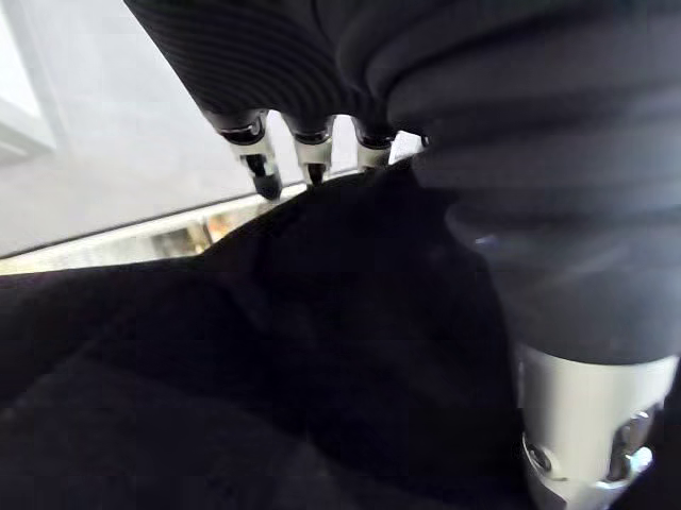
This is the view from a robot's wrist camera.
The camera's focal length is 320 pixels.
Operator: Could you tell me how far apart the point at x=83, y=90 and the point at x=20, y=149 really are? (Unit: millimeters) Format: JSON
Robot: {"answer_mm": 132}
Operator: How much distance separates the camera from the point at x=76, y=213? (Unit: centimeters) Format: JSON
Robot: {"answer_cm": 44.6}
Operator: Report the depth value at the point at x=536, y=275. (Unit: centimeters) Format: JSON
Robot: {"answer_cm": 6.3}
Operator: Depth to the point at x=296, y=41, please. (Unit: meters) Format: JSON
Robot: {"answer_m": 0.071}
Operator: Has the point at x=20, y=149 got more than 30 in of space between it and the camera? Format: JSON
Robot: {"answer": false}
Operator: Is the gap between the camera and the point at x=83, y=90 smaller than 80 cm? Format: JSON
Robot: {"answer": true}
